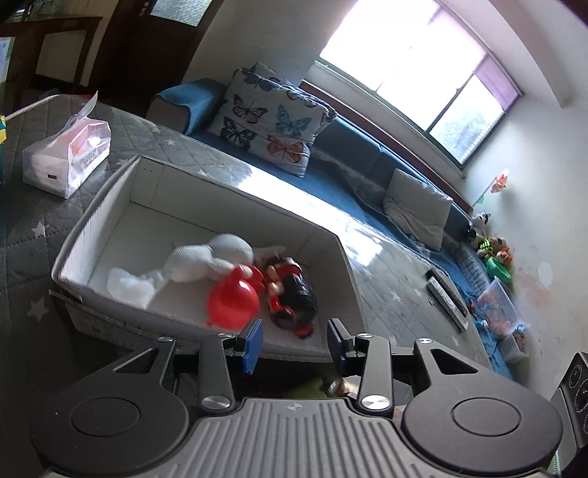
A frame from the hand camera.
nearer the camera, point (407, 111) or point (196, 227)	point (196, 227)
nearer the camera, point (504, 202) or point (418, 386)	point (418, 386)
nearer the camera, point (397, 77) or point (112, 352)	point (112, 352)
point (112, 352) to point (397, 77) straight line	289.5 cm
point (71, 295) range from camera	12.6 cm
